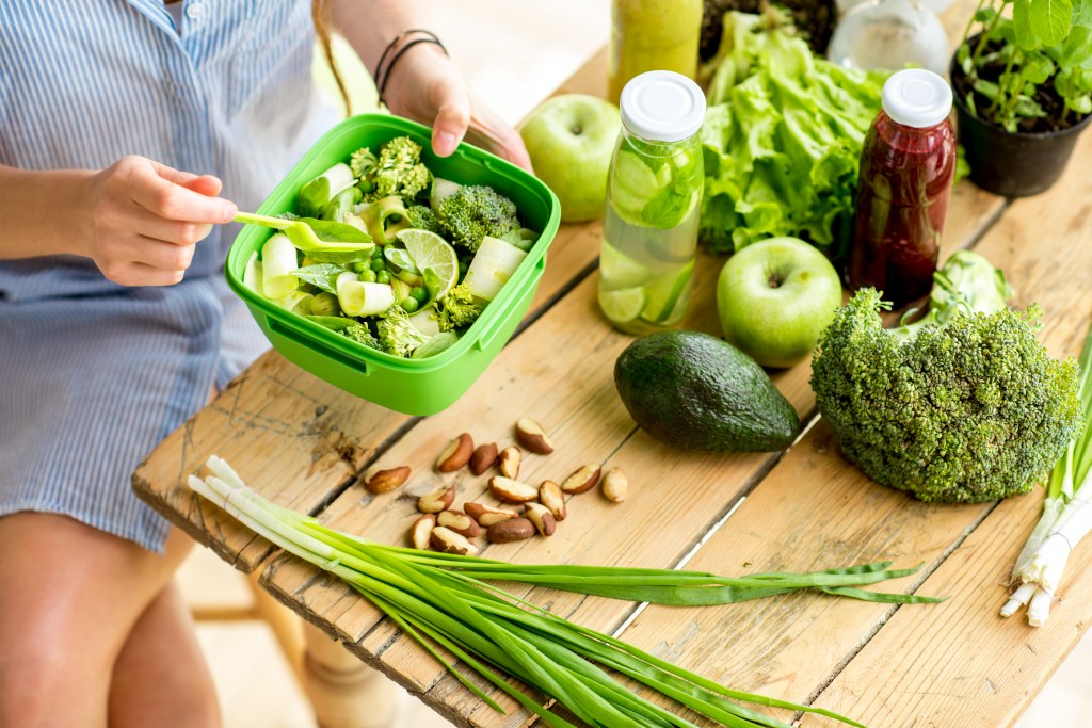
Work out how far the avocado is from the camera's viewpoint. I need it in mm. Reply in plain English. Maybe 977 millimetres.
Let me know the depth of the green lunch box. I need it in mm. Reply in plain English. It's 936 millimetres away.
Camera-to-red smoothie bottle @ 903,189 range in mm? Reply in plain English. The camera is 1011 millimetres from the red smoothie bottle @ 903,189.
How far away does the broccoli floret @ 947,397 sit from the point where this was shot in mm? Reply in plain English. 953 millimetres.
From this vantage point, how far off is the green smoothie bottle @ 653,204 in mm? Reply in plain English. I'd say 993 millimetres.
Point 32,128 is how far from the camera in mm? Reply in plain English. Roughly 1039 millimetres from the viewpoint.
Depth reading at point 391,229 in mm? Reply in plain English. Point 391,229 sits about 1011 millimetres away.
